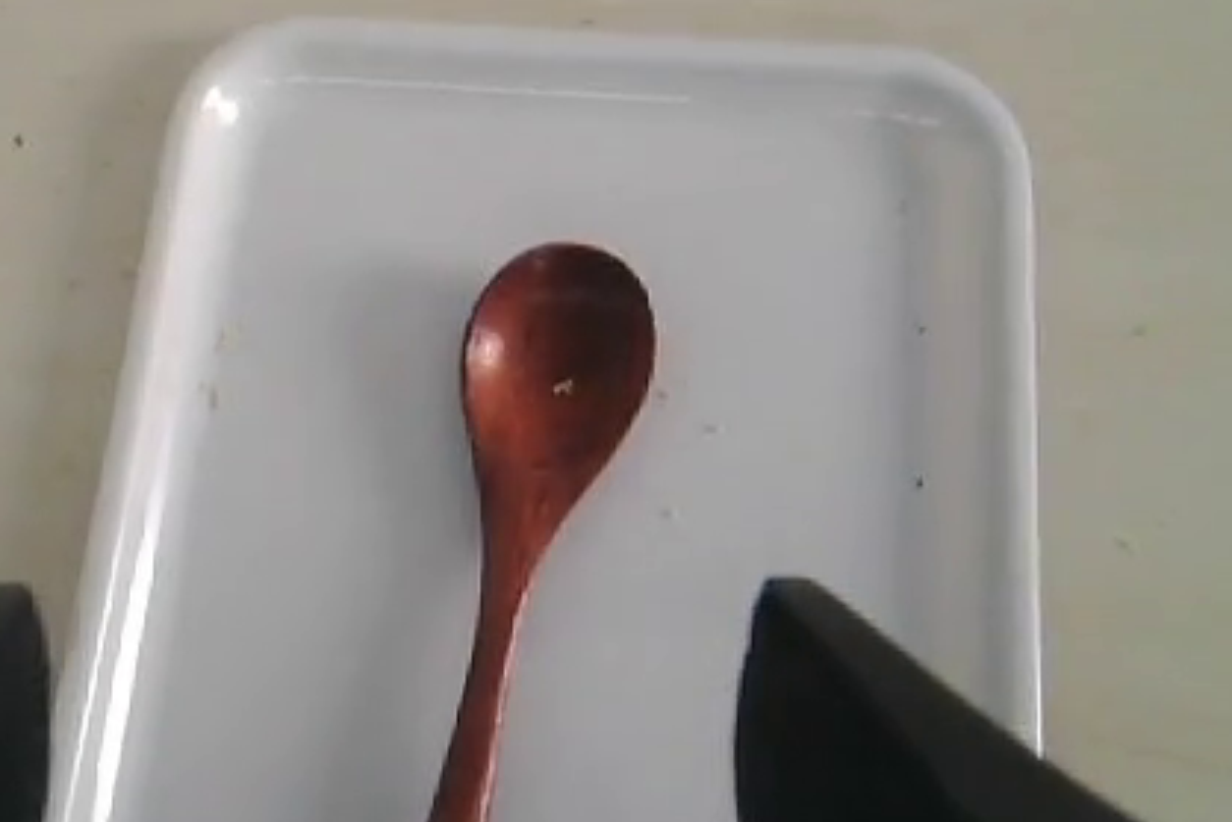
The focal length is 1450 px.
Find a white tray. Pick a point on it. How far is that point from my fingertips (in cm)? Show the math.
Where the fingertips would meet: pixel (399, 696), depth ≈ 12.0 cm
White tray: pixel (322, 251), depth ≈ 34.3 cm
Forward = object depth − fingertip depth = 34.3 − 12.0 = 22.3 cm
Right of the fingertips ≈ -1.9 cm
Down from the fingertips ≈ -4.6 cm
Total distance = √(forward² + right² + down²) = √(22.3² + (-1.9)² + (-4.6)²) = 22.8 cm
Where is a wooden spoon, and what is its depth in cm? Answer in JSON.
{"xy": [540, 396], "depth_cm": 31.4}
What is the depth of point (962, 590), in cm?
30.2
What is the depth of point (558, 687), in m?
0.303
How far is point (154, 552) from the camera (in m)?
0.320
